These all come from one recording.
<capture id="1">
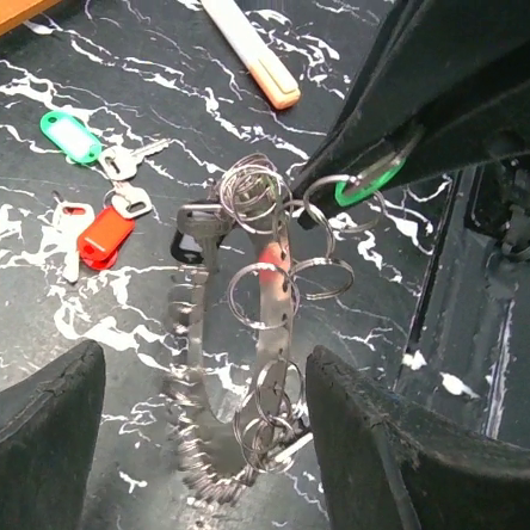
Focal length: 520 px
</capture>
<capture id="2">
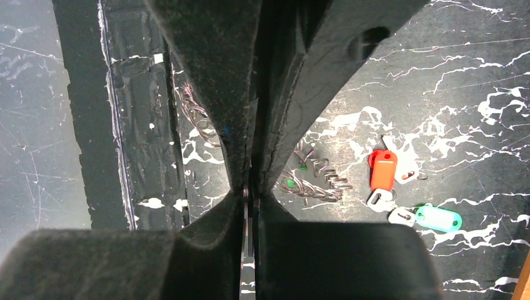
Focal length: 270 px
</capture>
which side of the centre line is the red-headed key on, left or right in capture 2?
right
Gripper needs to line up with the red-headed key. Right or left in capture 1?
left
